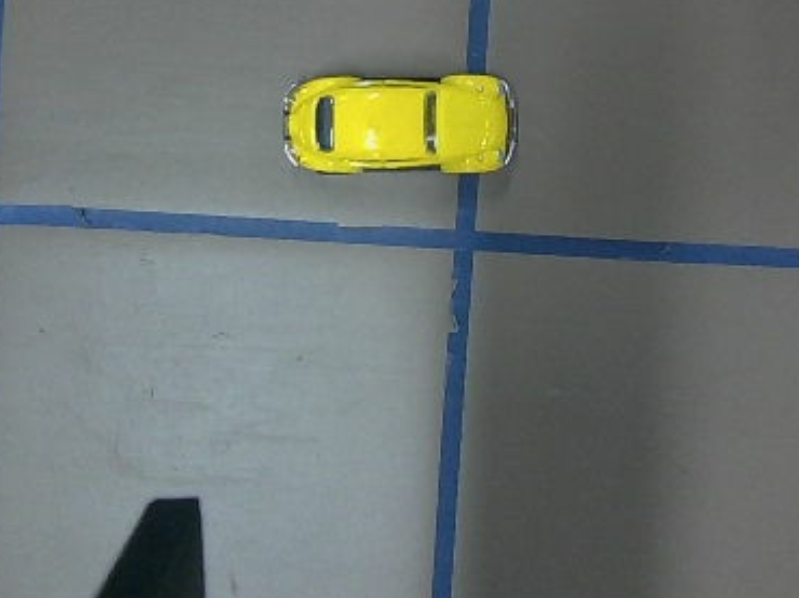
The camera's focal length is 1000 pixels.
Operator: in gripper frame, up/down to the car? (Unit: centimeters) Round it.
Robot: The car is 4 cm up.
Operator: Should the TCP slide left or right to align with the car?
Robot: I'm going with left.
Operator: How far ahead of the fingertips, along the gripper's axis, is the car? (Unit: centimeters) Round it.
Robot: Roughly 32 cm ahead of the tips.
